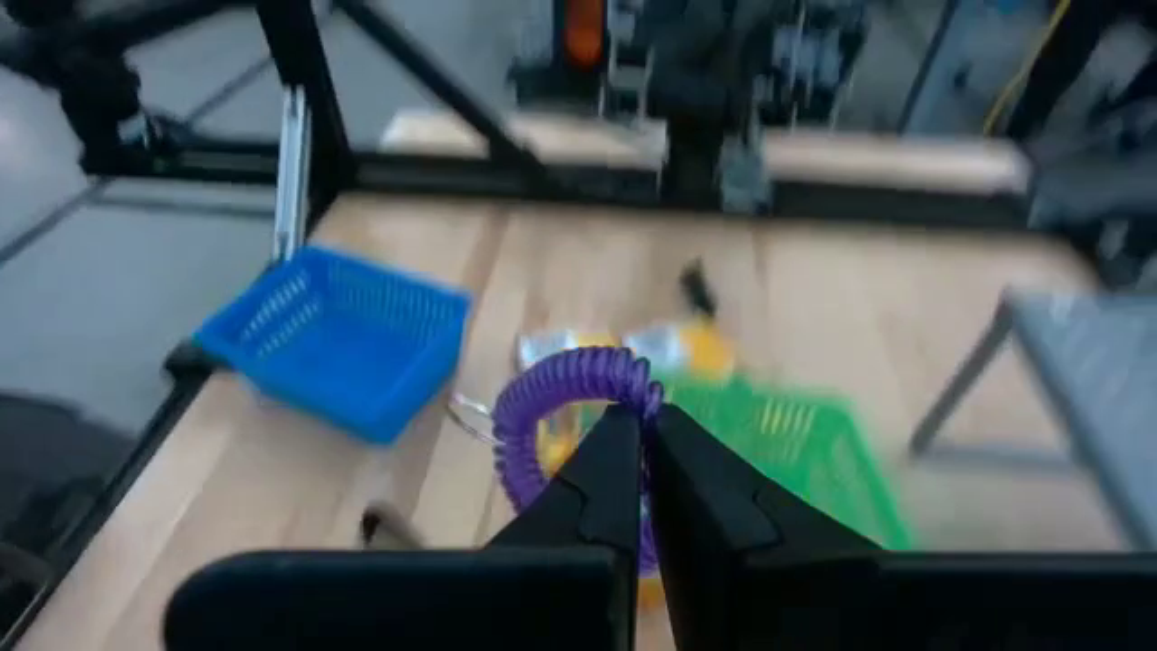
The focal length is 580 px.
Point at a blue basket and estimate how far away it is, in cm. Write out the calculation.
Position in the image: (338, 333)
Endpoints: (250, 289), (445, 380)
Apparent size = sqrt((445 - 250)^2 + (380 - 289)^2) = 215 px
Physical size ≈ 15.5 cm
Depth = focal length * physical size / apparent size = 580 * 15.5 / 215 = 41.8 cm
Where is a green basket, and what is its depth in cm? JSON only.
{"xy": [789, 431], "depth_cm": 36.7}
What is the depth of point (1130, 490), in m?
0.219
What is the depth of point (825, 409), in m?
0.354
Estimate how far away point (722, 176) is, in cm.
57.2
